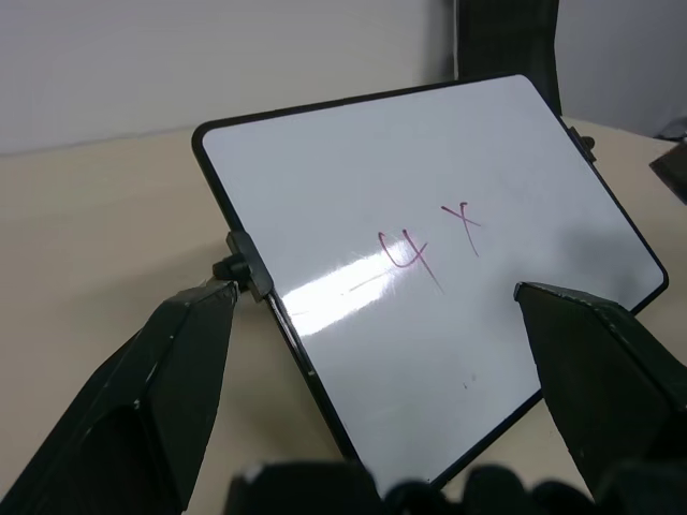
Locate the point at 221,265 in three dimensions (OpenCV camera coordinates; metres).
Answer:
(-0.053, 0.002, 0.185)

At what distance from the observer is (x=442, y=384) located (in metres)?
0.206

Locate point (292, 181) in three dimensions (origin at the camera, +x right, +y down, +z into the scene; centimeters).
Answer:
(-2.6, -4.1, 21.9)

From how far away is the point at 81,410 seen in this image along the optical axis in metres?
0.058

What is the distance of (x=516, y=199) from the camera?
0.283m

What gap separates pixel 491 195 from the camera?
27.4 centimetres

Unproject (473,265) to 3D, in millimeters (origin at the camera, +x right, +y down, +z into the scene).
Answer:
(75, 3, 245)

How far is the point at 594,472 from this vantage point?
7.4cm

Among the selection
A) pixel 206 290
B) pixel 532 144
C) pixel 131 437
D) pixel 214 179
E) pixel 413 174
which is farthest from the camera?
pixel 532 144

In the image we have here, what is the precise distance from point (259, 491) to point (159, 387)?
2.5 cm

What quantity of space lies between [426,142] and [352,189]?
0.071 meters

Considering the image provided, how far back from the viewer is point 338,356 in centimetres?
19.2

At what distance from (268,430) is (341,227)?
0.364 feet

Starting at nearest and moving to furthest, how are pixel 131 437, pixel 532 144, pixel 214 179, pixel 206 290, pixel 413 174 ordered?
1. pixel 131 437
2. pixel 206 290
3. pixel 214 179
4. pixel 413 174
5. pixel 532 144

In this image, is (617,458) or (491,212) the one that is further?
(491,212)

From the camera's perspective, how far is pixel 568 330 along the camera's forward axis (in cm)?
8.3

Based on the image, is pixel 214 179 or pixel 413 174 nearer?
pixel 214 179

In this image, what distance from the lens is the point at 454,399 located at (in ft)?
0.671

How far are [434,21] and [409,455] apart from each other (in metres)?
0.888

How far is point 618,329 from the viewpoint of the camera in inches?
2.79

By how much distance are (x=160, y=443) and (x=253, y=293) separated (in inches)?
5.09

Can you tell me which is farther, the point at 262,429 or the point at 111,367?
the point at 262,429
